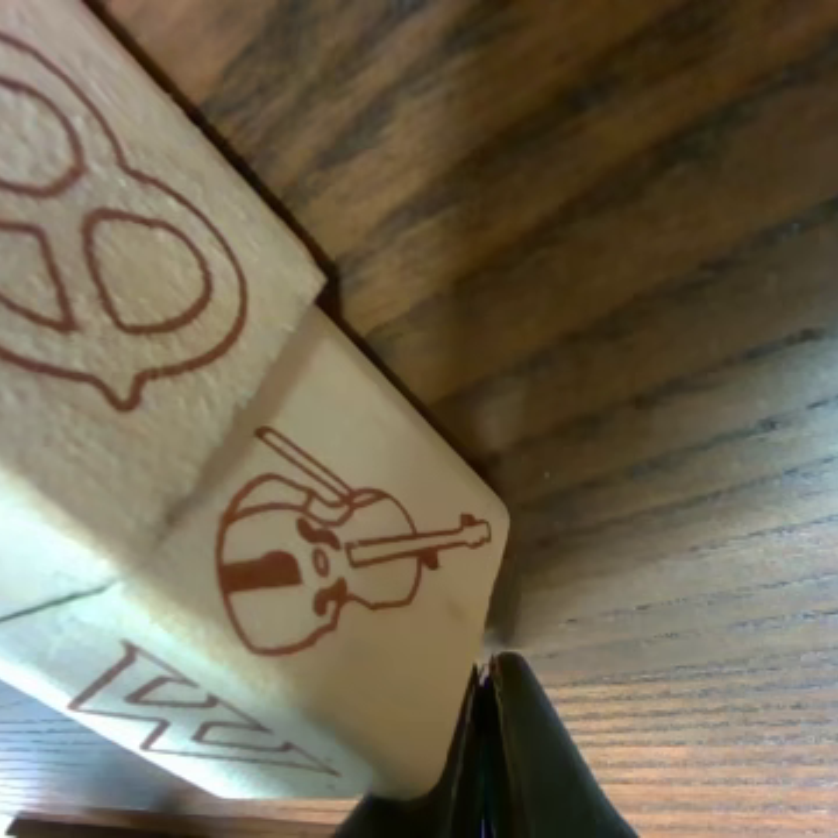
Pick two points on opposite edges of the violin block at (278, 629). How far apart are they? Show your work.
Actual size ~ 3.8 cm
Opposite edges: (141, 752), (465, 465)
Size in the image = sqrt((465 - 141)**2 + (752 - 465)**2) = 433 px
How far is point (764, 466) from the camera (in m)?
0.067
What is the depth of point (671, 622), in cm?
8.8
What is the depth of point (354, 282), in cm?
6.4
